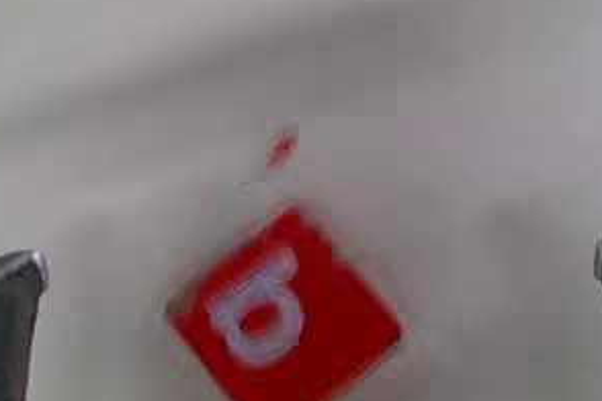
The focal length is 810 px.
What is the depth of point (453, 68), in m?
0.153
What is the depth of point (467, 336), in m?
0.132
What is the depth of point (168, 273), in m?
0.135
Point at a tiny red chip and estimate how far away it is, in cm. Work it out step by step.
Pixel: (281, 322)
Edges: (215, 378), (354, 270)
Apparent span = √((354 − 215)² + (378 − 270)²) = 176 px
Actual span ≈ 2.9 cm
Distance = focal length × actual span ÷ apparent span = 810 × 2.9 ÷ 176 = 13.3 cm
